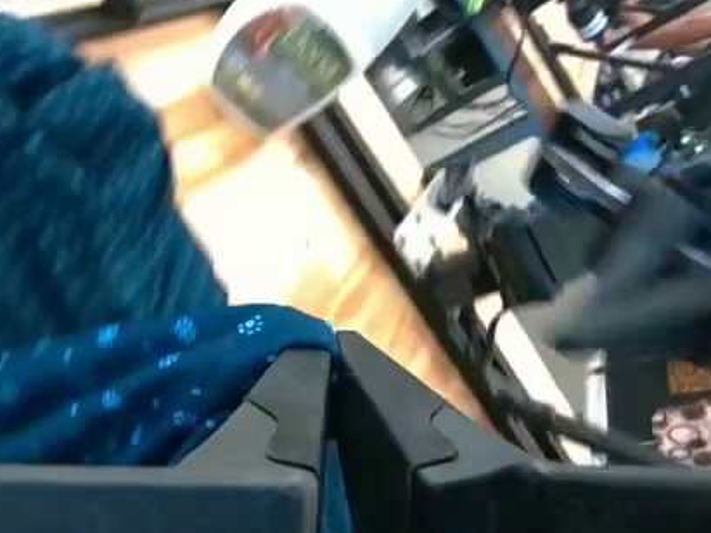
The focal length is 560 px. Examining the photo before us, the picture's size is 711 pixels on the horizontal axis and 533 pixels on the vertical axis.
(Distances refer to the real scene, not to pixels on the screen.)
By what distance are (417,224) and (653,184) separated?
1.197 ft

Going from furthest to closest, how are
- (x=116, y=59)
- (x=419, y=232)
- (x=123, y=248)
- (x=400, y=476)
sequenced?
(x=419, y=232)
(x=116, y=59)
(x=123, y=248)
(x=400, y=476)

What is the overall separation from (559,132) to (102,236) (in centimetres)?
24.9

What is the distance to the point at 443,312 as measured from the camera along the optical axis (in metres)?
0.60

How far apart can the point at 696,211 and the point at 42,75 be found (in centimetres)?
33.0

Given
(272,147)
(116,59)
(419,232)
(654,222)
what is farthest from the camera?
(419,232)

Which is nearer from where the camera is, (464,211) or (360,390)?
(360,390)

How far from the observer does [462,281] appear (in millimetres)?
585

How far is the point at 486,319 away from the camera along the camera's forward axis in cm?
66.4

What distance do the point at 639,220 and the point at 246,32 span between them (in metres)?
0.31

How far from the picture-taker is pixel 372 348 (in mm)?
96

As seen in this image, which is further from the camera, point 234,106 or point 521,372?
point 521,372

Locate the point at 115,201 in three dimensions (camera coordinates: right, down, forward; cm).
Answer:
(-14.0, -3.8, 31.1)

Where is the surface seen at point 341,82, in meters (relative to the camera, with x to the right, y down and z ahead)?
(-0.012, -0.147, 0.446)

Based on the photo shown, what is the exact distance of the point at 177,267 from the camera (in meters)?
0.34

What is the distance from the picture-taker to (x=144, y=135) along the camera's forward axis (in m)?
0.33

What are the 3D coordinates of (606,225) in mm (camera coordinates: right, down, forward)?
(112, -18, 268)

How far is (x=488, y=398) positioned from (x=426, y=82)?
7.334 feet

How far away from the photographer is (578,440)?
612 millimetres

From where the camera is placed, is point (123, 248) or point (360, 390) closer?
point (360, 390)

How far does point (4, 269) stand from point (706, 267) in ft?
1.02

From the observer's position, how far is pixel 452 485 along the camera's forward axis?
2.21 inches

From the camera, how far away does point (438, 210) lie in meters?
0.66
